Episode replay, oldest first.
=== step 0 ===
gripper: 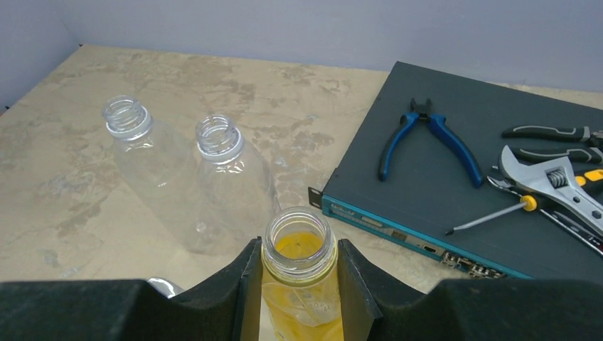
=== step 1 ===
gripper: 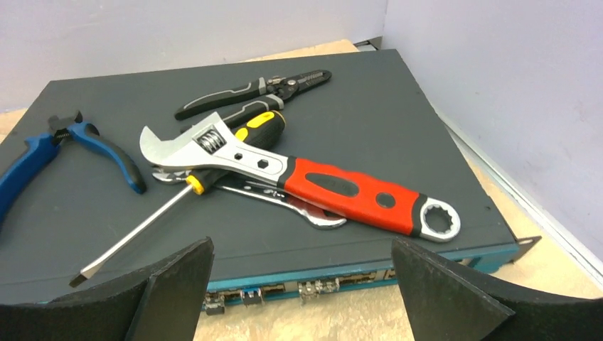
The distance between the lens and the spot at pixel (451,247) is 0.215 m.
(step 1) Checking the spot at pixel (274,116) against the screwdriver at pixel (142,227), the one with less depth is the screwdriver at pixel (142,227).
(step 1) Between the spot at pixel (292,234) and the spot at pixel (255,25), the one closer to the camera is the spot at pixel (292,234).
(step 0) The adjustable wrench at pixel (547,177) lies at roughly 0.322 m from the camera.
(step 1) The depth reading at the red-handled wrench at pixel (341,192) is 0.225 m.
